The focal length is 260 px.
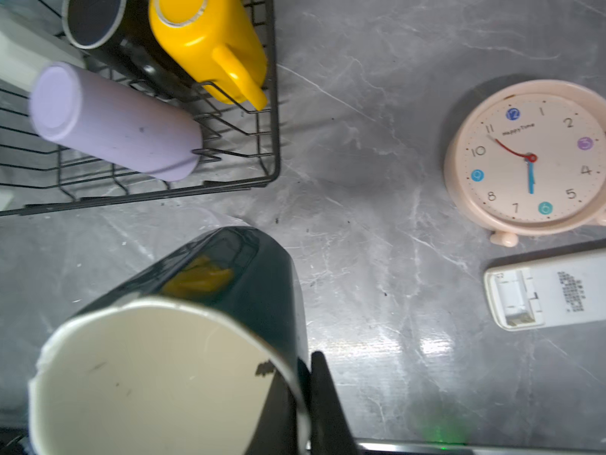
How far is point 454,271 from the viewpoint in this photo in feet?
0.864

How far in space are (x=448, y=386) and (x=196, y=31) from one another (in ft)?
1.268

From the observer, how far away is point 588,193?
0.212 m

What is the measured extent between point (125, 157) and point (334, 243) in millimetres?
230

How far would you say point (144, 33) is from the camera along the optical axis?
0.240 m

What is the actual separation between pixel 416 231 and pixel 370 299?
84 millimetres

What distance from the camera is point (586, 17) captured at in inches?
9.37

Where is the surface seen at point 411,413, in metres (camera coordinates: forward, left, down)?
(0.272, -0.113, 0.181)

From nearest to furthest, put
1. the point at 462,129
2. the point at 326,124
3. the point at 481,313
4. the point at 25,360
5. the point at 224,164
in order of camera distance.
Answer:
the point at 462,129, the point at 481,313, the point at 326,124, the point at 224,164, the point at 25,360

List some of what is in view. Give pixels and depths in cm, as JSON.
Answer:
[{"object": "round alarm clock", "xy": [537, 158], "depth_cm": 21.9}, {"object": "flat white box", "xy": [567, 287], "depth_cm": 22.5}, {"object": "dark green mug", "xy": [234, 275], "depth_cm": 9.1}]

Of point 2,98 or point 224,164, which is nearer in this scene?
point 224,164

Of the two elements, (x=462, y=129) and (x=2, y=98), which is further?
(x=2, y=98)

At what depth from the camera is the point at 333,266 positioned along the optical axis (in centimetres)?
29.5

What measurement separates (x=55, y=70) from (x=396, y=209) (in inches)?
12.78

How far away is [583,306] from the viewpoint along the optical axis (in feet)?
0.731

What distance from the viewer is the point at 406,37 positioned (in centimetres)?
27.8

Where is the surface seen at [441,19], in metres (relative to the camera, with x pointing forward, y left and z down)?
(0.269, -0.149, -0.209)

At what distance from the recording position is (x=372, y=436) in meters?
0.281
